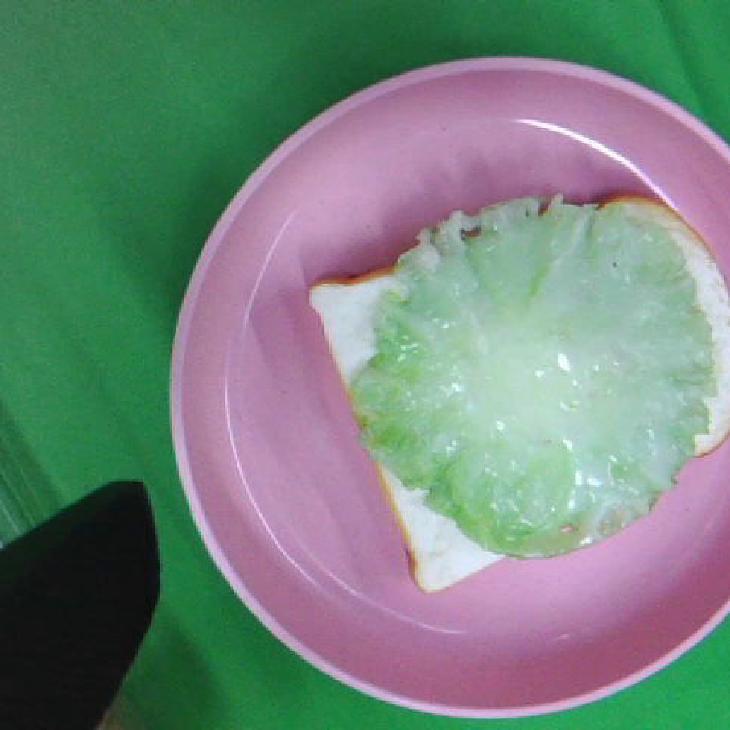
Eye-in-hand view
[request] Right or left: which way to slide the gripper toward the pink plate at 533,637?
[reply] right
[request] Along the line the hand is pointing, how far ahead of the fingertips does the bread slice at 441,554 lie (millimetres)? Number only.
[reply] 102
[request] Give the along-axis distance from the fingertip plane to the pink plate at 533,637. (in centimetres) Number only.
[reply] 10.6
